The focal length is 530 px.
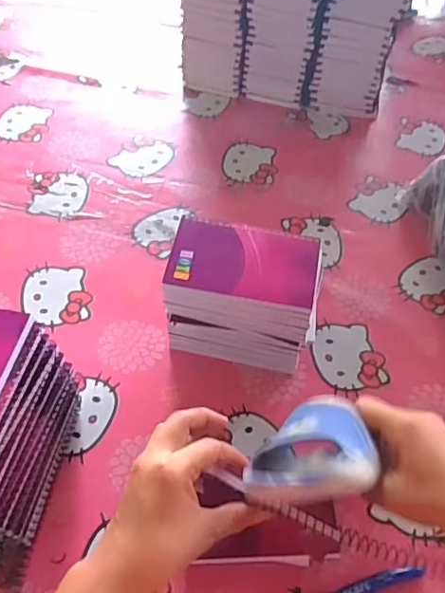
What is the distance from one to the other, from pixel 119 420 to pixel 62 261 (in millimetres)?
211

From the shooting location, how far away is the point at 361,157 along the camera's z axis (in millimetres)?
749

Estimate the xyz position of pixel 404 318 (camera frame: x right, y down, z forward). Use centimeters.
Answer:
(20.1, 2.4, 58.5)

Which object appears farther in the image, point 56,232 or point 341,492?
point 56,232

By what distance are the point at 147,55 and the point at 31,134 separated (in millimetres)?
251

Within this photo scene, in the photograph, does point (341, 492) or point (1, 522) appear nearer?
point (341, 492)

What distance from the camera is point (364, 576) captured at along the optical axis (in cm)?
41.9

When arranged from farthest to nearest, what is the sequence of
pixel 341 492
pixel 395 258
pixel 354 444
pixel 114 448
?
pixel 395 258 → pixel 114 448 → pixel 354 444 → pixel 341 492

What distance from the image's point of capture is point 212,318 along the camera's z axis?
487 mm

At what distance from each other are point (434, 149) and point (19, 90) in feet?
2.01

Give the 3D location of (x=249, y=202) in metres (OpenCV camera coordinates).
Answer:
(0.034, -0.119, 0.686)

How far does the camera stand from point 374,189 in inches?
27.91

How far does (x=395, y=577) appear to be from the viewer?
1.372ft

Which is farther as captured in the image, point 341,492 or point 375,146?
point 375,146

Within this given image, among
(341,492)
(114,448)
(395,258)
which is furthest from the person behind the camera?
(395,258)

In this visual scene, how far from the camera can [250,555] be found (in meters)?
0.43

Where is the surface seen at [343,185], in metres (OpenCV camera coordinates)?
(0.161, -0.147, 0.713)

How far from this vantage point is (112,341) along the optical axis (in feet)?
1.83

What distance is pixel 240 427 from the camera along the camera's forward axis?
50.5cm

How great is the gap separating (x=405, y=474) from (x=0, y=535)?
28.6cm

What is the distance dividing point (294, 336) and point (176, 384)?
0.13 meters

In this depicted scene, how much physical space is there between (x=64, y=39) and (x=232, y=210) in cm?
48.2

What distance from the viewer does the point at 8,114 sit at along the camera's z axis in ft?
2.54
